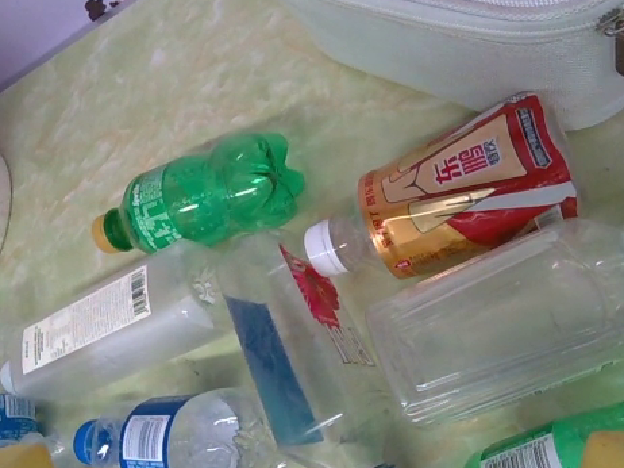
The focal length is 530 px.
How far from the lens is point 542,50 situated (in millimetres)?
208

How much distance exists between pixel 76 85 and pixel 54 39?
0.370ft

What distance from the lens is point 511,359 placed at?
20.2 centimetres

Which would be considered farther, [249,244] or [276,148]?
[276,148]

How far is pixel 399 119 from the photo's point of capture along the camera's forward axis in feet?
1.066

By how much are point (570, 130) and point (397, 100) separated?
0.341 ft

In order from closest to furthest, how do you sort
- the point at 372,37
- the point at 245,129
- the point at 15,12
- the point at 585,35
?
1. the point at 585,35
2. the point at 372,37
3. the point at 245,129
4. the point at 15,12

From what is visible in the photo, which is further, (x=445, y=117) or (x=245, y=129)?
(x=245, y=129)

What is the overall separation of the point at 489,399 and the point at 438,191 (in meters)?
0.091

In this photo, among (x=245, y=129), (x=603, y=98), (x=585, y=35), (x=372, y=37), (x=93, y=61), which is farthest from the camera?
(x=93, y=61)

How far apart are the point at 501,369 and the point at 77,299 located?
0.894 ft

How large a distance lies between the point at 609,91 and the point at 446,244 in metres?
0.101

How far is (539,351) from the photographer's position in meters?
0.200

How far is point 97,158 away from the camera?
0.478m

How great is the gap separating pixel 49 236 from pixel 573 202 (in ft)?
1.450

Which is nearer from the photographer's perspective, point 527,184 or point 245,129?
point 527,184

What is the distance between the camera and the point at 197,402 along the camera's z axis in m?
0.282

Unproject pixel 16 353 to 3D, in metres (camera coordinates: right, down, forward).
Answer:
(-0.209, 0.084, 0.364)

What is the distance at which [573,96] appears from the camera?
0.238 m

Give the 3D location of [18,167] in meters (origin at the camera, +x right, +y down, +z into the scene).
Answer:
(-0.309, -0.070, 0.550)

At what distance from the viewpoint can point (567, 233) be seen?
8.15 inches

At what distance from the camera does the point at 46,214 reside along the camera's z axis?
496mm

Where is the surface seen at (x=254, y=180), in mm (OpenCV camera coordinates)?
(-33, -30, 304)
